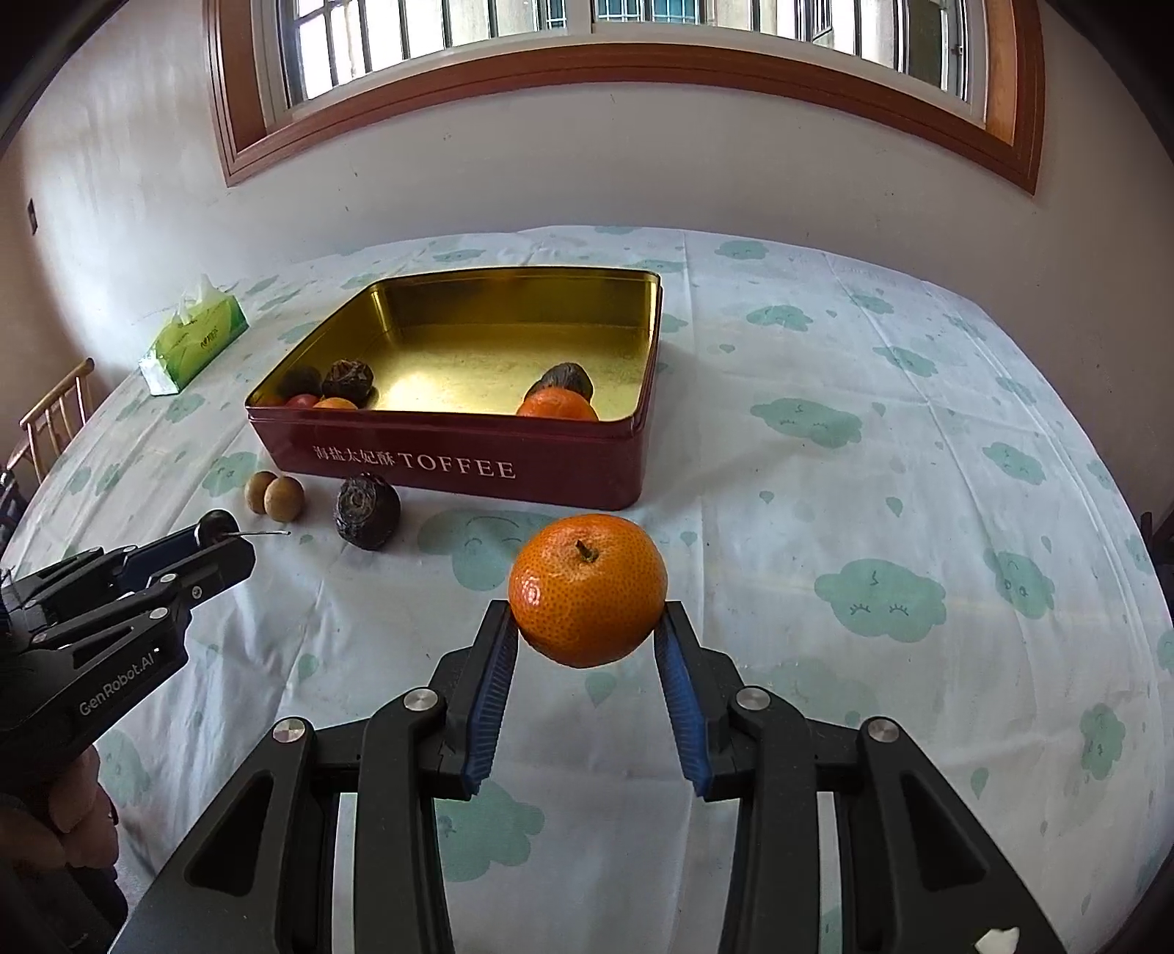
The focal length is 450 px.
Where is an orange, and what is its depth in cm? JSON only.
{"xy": [588, 584], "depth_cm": 10.3}
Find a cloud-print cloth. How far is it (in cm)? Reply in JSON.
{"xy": [878, 511], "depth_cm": 20.1}
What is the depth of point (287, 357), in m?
0.245
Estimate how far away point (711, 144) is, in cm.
48.1
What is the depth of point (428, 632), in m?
0.173
